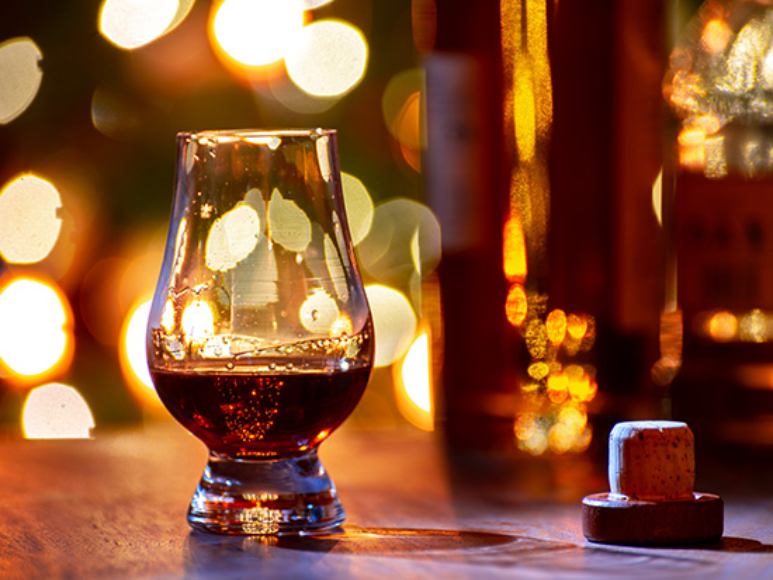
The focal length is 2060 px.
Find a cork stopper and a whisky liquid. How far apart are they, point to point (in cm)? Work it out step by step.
Cork stopper: at (651, 461), depth: about 55.0 cm
Whisky liquid: at (262, 407), depth: about 57.0 cm
Gap across the image: about 10.6 cm
Depth gap = 57.0 - 55.0 = 2.0 cm
Distance = sqrt(gap across the image^2 + depth gap^2) = sqrt(10.6^2 + 2.0^2) = 10.8 cm
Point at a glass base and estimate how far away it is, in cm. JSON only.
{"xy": [266, 497], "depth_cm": 57.7}
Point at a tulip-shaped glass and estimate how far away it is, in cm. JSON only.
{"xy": [260, 326], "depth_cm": 58.2}
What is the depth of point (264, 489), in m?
0.577
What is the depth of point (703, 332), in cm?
74.0
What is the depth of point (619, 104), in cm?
75.4
